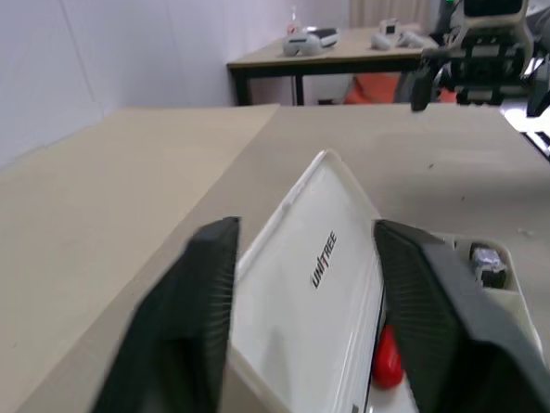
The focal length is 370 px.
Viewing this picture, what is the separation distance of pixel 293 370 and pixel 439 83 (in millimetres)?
280

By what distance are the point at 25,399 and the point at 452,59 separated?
0.389 meters

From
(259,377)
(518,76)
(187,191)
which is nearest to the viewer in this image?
(259,377)

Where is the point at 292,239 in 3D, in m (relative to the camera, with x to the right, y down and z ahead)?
(0.009, 0.018, 0.199)

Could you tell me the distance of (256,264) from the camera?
0.168 meters

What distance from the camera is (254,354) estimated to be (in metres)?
0.144

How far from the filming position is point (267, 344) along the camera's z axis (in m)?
0.154

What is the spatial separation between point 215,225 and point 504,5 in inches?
12.24

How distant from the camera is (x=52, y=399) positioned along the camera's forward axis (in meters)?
0.208

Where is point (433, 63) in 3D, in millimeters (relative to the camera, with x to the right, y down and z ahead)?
(137, -124, 312)

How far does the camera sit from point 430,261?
70 millimetres

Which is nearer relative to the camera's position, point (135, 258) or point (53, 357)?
point (53, 357)

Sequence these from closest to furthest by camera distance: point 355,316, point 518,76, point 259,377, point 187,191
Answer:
point 259,377 → point 355,316 → point 518,76 → point 187,191

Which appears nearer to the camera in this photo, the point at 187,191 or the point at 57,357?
the point at 57,357

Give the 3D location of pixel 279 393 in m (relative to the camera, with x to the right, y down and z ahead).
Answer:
(0.002, 0.076, 0.147)

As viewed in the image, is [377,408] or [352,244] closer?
[377,408]

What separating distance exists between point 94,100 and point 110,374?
2.578 ft

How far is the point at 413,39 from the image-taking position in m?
1.171

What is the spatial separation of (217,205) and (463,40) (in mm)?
272

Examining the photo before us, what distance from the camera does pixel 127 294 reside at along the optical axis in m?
0.281

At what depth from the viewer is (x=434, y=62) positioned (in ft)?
1.021

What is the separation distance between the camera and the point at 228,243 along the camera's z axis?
0.085 metres

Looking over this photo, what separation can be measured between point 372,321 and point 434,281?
0.167m
